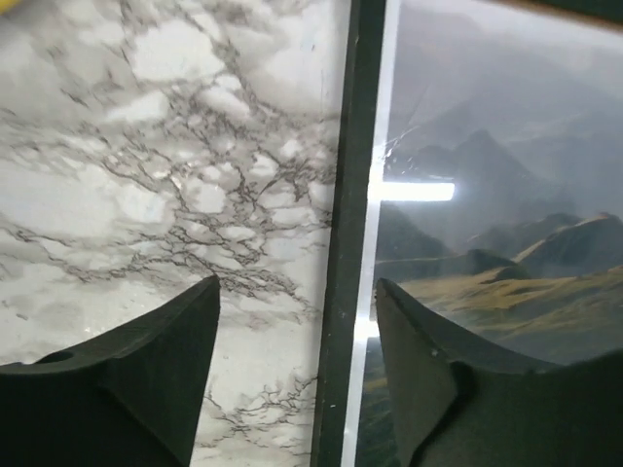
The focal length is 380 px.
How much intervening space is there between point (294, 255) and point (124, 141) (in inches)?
5.53

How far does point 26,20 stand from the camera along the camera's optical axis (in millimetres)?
231

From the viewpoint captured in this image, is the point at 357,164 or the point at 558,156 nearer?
the point at 357,164

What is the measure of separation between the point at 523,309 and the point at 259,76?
293 millimetres

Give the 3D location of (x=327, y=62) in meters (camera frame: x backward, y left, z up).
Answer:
(-0.278, -0.009, 0.128)

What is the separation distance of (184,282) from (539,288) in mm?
301

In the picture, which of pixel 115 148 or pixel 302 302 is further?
pixel 302 302

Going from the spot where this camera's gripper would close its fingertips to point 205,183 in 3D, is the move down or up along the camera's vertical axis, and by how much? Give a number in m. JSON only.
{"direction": "up", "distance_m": 0.057}

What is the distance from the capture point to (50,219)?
24.6 centimetres

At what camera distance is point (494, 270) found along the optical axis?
0.325 metres

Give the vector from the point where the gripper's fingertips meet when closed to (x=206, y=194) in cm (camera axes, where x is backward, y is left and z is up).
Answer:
(-11.9, 6.9, 5.0)

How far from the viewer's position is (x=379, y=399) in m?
0.310

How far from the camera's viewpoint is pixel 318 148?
11.17 inches

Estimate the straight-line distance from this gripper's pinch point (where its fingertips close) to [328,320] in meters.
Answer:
0.152

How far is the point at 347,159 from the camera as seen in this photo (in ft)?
0.927

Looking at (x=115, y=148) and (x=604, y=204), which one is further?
(x=604, y=204)

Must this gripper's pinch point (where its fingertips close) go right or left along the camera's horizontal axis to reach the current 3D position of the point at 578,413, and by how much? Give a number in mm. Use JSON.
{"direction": "right", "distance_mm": 35}

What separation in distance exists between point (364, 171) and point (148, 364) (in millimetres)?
231

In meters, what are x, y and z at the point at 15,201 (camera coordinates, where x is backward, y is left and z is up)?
(-0.240, 0.191, 0.023)

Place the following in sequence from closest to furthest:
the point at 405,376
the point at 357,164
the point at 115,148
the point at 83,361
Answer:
1. the point at 83,361
2. the point at 405,376
3. the point at 115,148
4. the point at 357,164

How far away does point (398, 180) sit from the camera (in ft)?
0.983

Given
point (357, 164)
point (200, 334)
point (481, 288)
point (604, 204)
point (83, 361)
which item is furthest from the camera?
point (604, 204)

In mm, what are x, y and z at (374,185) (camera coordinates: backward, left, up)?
(-293, -46, 41)

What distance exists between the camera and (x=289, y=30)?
0.268 metres

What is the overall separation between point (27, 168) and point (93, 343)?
0.707 feet

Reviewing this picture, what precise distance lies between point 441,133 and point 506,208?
8.8 centimetres

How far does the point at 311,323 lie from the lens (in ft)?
0.981
